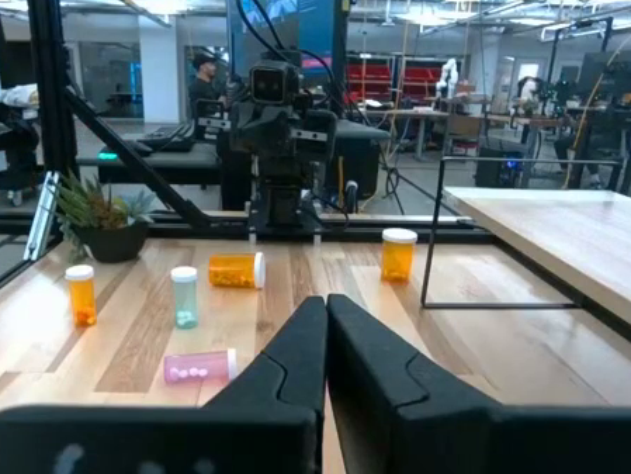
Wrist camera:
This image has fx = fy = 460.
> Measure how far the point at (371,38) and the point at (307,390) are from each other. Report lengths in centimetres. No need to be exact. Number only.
437
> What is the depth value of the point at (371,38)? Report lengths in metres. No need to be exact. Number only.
4.03
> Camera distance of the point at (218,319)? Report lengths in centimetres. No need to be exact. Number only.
53
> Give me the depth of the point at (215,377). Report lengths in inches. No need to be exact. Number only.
16
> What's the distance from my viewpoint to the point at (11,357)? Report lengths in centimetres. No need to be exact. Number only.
43
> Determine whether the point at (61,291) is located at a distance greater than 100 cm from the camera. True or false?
false
